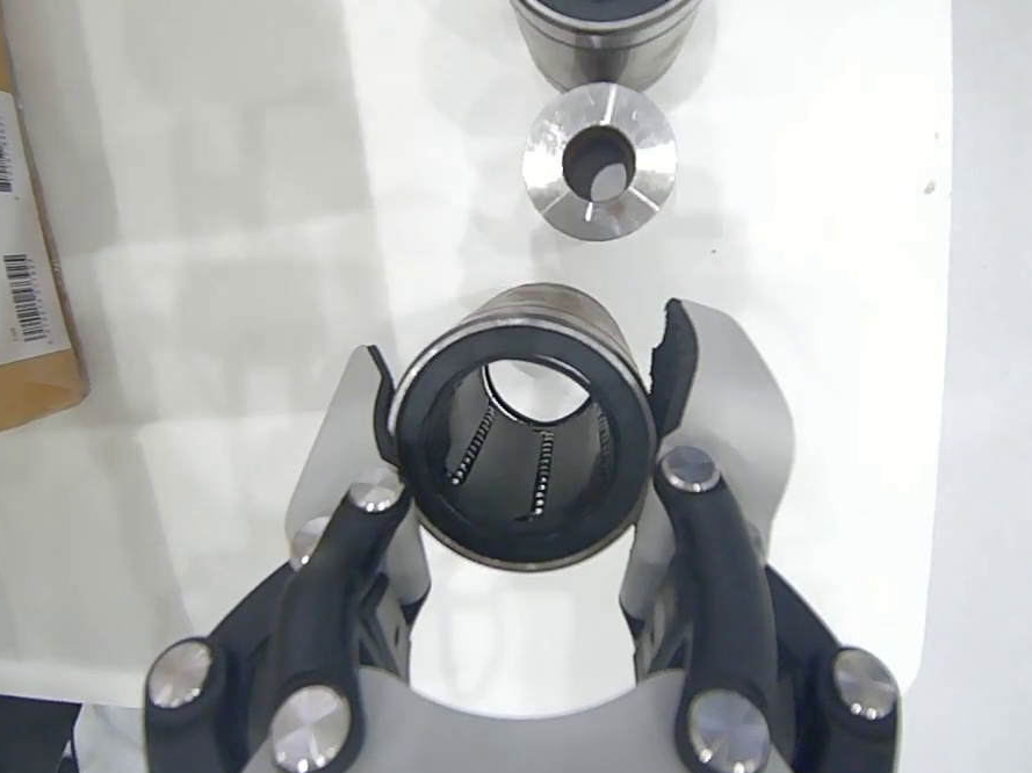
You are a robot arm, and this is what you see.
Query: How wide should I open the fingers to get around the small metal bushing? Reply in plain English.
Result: Width-wise, the small metal bushing comes in at 38 mm.
